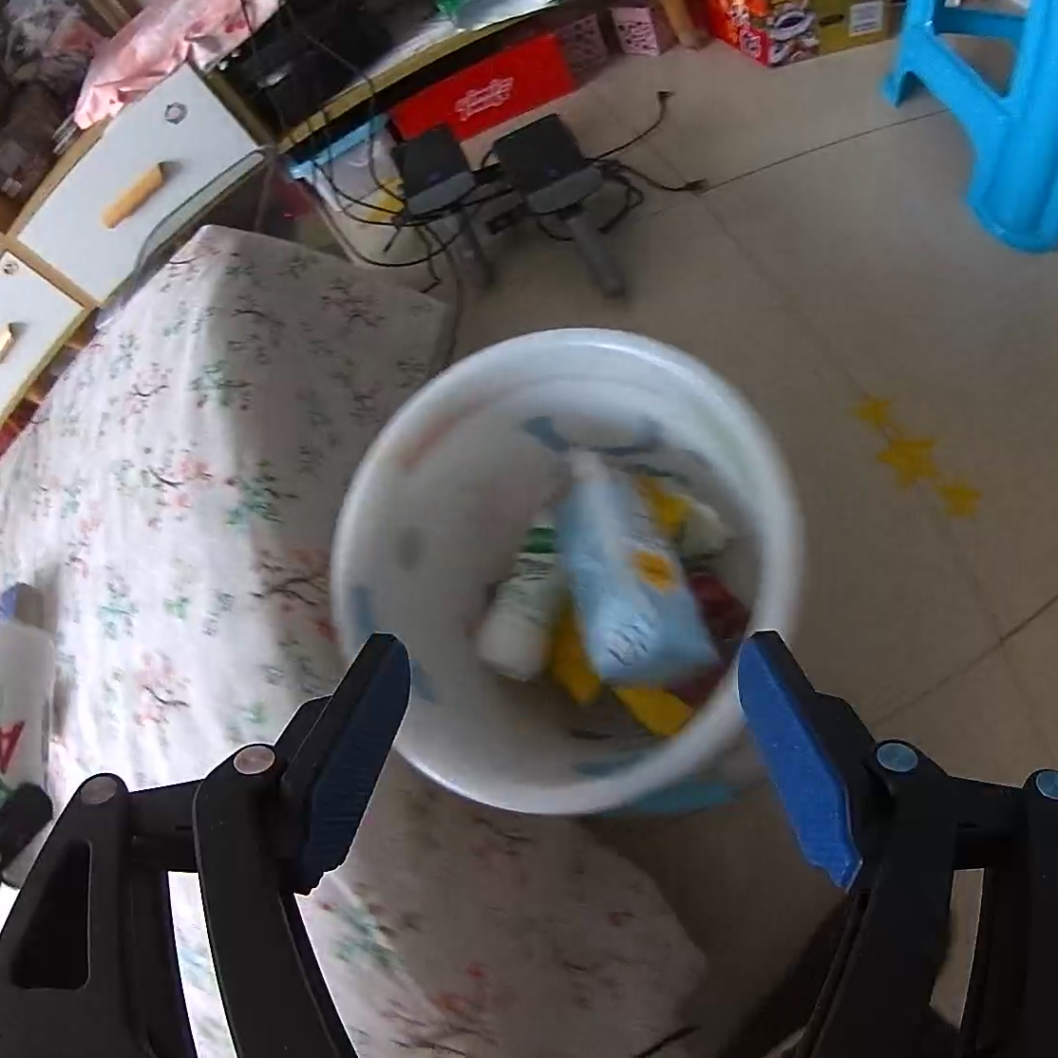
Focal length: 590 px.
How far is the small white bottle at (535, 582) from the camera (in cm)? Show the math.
Physical span ≈ 8.6 cm
Edges: (503, 674), (555, 529)
Span in pixels = √((555 − 503)² + (674 − 529)²) = 154 px
Distance from the camera = focal length × physical span / span in pixels = 590 × 8.6 / 154 = 32.9 cm
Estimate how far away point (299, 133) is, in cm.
62.6
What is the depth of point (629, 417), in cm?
28.4
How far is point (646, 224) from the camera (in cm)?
65.0
